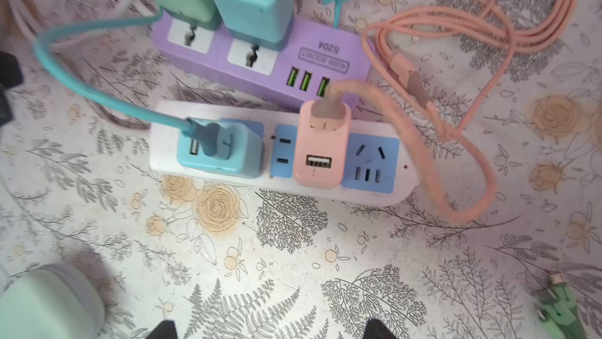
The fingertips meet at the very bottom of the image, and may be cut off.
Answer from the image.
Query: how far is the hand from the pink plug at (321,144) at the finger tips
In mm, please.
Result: 84 mm
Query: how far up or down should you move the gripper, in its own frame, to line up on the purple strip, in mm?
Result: Up: 82 mm
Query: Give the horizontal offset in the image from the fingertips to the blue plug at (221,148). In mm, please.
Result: Left: 22 mm
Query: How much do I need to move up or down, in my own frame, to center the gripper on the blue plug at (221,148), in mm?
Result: Up: 48 mm
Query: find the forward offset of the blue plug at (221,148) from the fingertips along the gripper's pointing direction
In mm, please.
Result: 57 mm
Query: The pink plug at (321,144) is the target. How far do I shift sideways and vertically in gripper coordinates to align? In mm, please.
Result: Right: 27 mm / up: 48 mm
